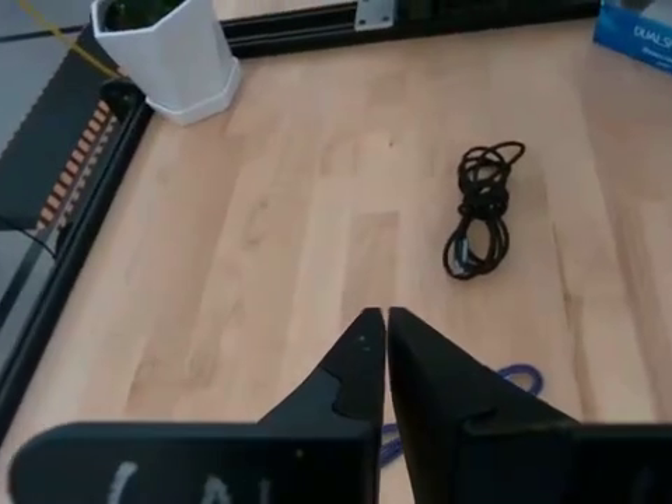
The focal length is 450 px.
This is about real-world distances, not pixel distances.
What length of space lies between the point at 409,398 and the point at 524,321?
0.313m

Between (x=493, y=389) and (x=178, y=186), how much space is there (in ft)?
1.723

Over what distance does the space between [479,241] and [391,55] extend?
30.6 centimetres

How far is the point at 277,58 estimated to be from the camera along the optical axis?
2.084ft

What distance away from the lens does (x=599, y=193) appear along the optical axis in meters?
0.412

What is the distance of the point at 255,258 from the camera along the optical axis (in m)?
0.456

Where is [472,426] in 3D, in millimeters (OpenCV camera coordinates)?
(17, 22, 56)

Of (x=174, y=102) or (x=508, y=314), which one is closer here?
(x=508, y=314)

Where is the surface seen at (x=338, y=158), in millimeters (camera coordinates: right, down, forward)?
(2, -103, 506)

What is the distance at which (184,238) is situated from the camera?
49.1 cm

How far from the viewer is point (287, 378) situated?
37.9 centimetres

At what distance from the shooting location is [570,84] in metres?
0.493

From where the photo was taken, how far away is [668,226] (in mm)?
381

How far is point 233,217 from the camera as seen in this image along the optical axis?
0.492m

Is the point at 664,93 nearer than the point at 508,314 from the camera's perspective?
No

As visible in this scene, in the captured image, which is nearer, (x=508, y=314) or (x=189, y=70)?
(x=508, y=314)

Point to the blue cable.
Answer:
[391,452]

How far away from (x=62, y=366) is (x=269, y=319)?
8.30 inches
